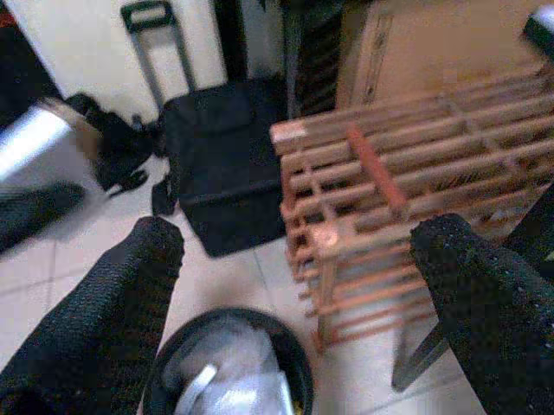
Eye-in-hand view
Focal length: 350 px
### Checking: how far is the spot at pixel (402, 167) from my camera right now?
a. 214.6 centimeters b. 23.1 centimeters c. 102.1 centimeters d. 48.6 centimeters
d.

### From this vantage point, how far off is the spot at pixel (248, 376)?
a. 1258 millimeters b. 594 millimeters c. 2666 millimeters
b.

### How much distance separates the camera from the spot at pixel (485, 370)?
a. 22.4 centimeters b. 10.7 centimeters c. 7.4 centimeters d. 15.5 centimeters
c.

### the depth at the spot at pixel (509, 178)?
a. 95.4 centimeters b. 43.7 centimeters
b.

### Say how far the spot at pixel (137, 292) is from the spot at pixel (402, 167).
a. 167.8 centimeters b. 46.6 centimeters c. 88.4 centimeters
b.

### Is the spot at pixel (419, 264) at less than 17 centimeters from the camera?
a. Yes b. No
a.

